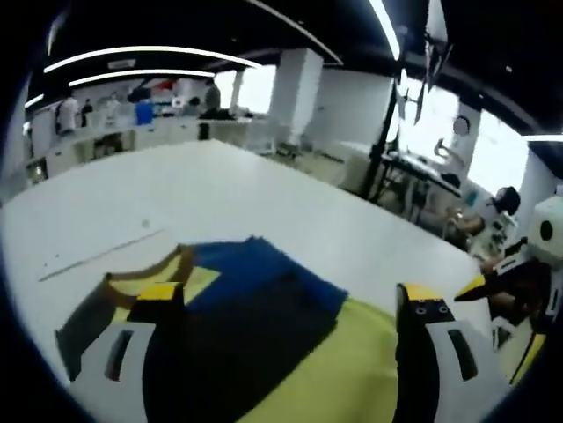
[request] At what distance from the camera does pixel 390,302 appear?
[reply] Approx. 8 inches.
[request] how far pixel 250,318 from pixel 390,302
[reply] Approx. 7 inches.
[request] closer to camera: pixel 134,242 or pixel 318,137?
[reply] Pixel 134,242.
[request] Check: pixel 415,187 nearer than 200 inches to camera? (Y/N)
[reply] Y.
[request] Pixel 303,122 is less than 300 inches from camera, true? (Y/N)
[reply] Y.
